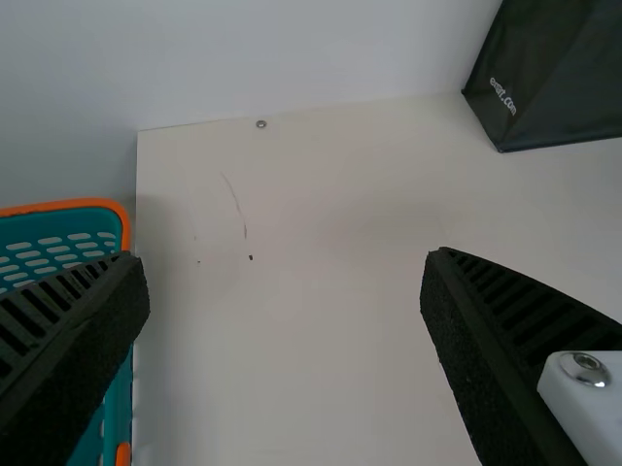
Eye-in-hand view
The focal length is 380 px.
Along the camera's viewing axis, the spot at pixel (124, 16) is 39.0 cm out.
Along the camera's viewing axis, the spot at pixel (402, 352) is 37.8 cm out.
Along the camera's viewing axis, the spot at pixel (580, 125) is 50.7 cm out.
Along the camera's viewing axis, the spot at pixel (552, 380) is 6.4 cm out.
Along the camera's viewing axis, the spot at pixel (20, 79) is 42.1 cm out.
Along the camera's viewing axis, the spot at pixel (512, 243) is 44.5 cm out.
